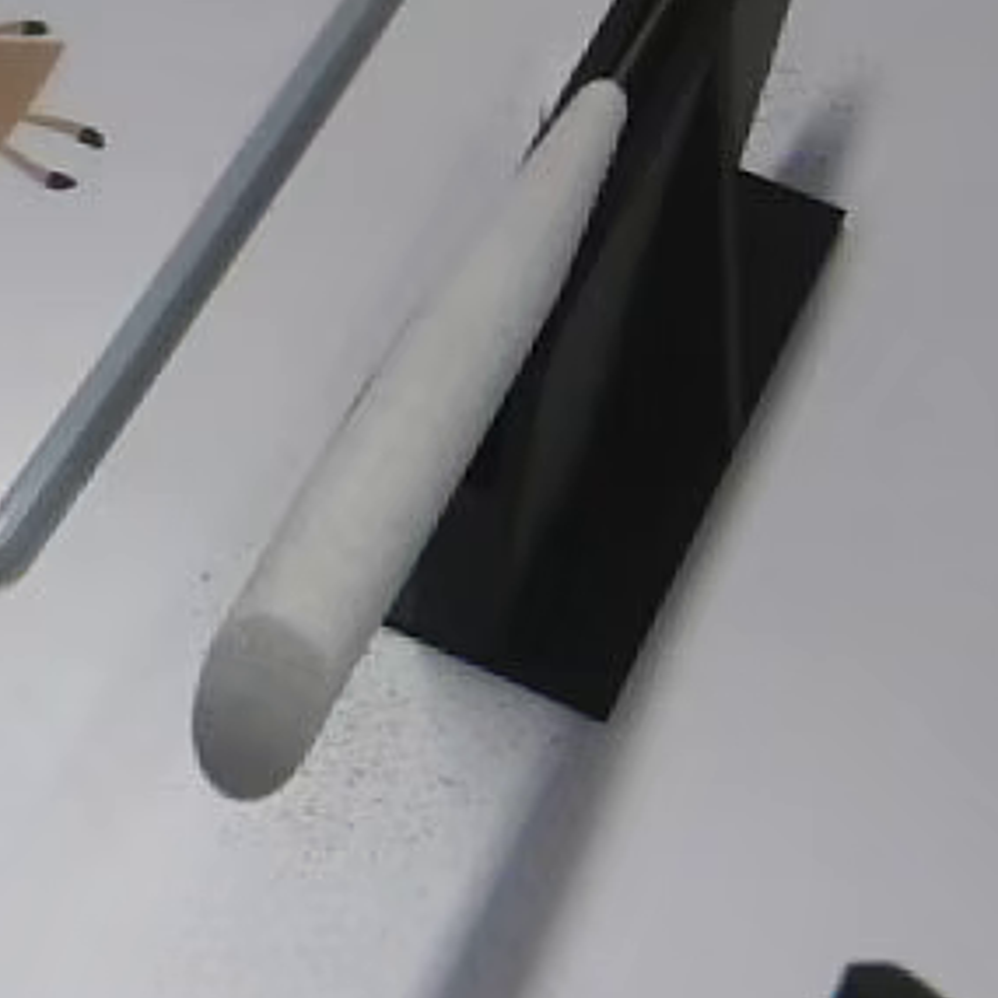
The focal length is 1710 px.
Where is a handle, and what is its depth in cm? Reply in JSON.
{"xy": [337, 562], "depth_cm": 22.9}
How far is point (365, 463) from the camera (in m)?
0.23
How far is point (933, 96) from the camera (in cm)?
43.9
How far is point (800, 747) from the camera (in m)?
0.38
